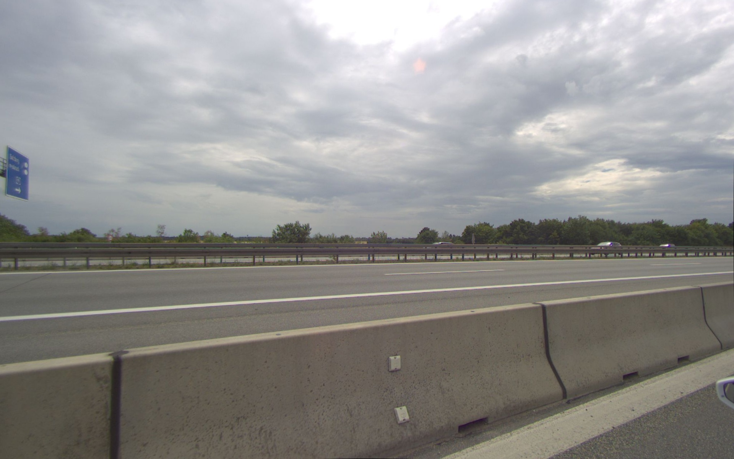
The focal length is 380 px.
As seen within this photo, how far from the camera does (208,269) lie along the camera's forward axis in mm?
13009

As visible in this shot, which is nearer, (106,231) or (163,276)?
(163,276)

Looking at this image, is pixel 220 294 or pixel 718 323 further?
pixel 220 294

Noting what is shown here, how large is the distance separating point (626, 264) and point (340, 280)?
616 inches

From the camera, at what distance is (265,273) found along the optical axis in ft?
40.8

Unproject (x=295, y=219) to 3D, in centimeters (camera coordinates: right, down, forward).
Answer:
(-1032, -175, 5247)

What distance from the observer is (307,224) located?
52680mm

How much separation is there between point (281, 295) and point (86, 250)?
32.6ft

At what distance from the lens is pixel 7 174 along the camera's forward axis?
110 feet

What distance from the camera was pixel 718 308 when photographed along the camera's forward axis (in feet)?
19.0

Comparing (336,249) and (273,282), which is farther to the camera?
(336,249)

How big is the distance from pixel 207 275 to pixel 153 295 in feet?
10.6

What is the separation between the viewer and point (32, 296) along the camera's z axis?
7.74 meters

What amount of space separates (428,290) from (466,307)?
6.86 ft

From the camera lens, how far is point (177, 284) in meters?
9.65

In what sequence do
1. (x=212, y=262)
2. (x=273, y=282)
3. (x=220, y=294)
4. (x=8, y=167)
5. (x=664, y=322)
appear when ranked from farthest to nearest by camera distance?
(x=8, y=167), (x=212, y=262), (x=273, y=282), (x=220, y=294), (x=664, y=322)

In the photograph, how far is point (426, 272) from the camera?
44.4ft

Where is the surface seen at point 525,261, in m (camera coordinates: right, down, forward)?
(8.18, 1.45, 19.72)

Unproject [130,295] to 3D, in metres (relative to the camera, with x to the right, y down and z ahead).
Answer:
(-5.14, 1.31, 8.07)

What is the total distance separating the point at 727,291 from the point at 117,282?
12910 millimetres

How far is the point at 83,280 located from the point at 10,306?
134 inches

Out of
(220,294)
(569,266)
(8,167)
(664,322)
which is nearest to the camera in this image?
(664,322)

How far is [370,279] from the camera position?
11.3 metres
